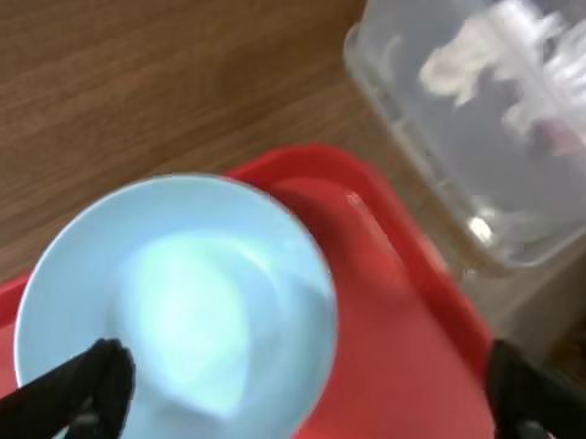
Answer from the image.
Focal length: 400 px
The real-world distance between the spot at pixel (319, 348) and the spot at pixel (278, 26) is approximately 21 cm.
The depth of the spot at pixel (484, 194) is 23 cm.
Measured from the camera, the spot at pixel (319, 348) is 17 cm away.
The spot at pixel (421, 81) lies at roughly 22 cm from the camera.
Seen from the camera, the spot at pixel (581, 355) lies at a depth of 22 cm.
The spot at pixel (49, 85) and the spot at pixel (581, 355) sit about 35 cm from each other.
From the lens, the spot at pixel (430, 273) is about 21 cm away.
